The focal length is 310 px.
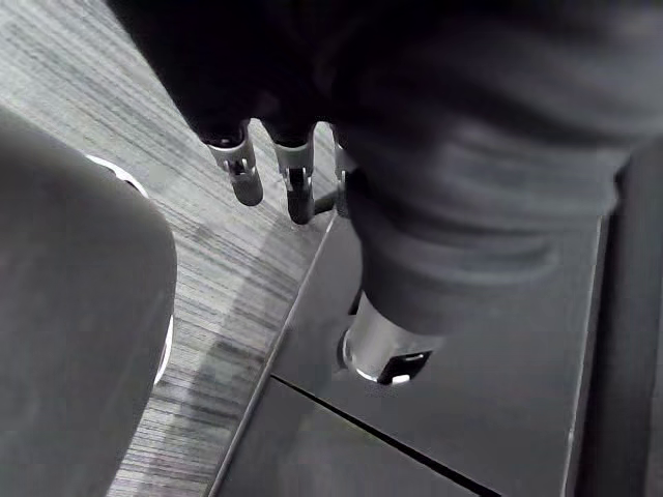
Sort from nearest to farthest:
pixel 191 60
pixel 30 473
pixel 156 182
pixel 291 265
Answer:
pixel 191 60
pixel 30 473
pixel 156 182
pixel 291 265

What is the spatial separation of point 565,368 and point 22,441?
260 mm

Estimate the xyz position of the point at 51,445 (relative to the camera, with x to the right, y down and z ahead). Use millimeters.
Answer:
(-112, 72, 122)

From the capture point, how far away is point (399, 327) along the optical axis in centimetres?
9.8

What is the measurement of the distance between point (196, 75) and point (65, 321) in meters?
0.116

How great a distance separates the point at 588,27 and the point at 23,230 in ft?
0.570

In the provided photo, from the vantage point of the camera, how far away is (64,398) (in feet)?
0.417

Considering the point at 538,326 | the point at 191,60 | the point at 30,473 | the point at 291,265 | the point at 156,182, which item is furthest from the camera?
the point at 291,265

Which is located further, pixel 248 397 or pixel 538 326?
pixel 248 397

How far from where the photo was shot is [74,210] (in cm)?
13.5

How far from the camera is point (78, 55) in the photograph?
17.96 inches

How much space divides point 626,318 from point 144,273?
0.258 meters

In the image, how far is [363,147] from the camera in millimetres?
66

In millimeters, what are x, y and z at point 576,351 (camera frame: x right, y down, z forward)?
(140, 54, 186)

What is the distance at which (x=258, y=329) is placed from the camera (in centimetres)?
60.2

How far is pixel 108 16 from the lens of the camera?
0.478 metres

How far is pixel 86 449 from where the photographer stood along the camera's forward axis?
0.430ft

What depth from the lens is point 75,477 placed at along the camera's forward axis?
12.6 centimetres

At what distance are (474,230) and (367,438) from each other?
0.875 ft

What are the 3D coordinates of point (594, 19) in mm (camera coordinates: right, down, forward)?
(31, -29, 38)

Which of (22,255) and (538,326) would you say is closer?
(22,255)

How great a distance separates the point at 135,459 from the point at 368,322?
1.834 ft

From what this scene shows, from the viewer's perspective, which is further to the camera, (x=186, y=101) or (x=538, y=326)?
(x=538, y=326)
